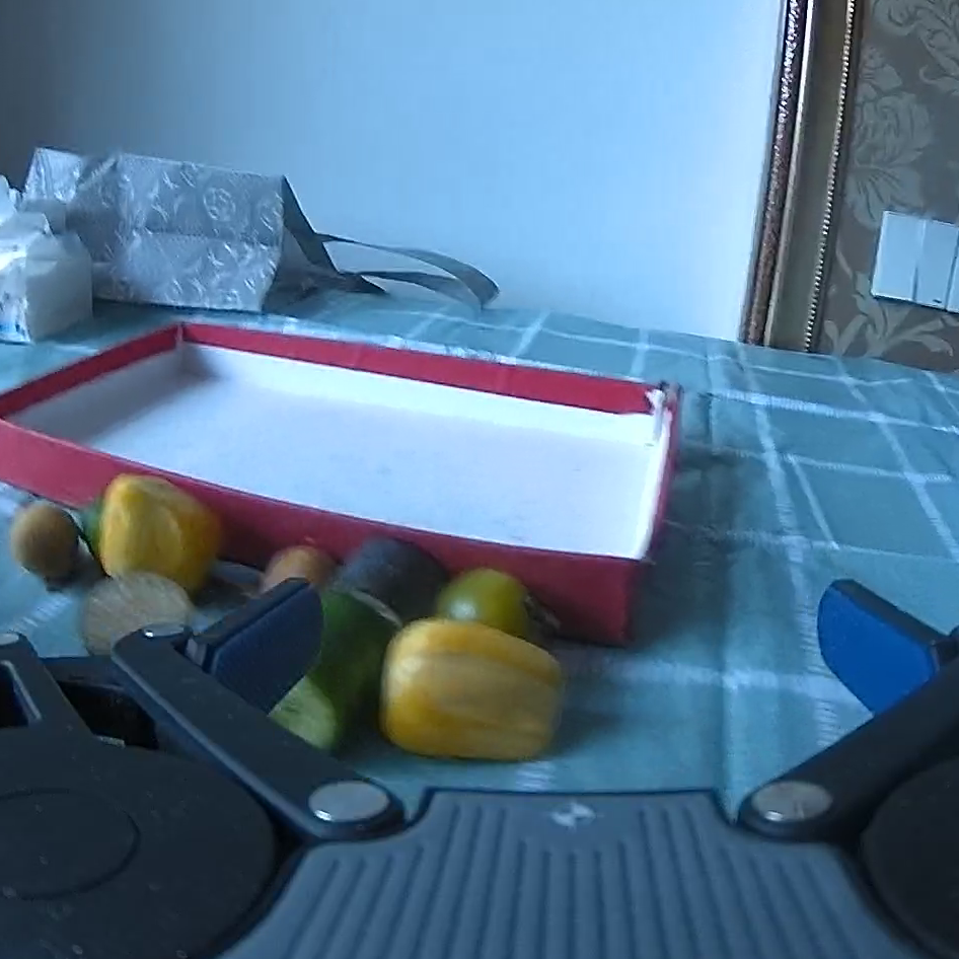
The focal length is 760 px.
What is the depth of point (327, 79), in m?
0.806
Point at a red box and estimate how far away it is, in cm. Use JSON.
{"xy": [526, 471], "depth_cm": 36.8}
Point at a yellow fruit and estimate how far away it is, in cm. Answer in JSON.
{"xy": [464, 691], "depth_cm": 18.5}
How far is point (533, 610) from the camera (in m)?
0.219
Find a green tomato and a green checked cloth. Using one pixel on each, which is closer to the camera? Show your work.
Green tomato: pixel (493, 599), depth: about 21.6 cm
Green checked cloth: pixel (819, 471), depth: about 41.3 cm
Depths: 21.6 < 41.3
Answer: green tomato
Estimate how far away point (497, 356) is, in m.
0.559
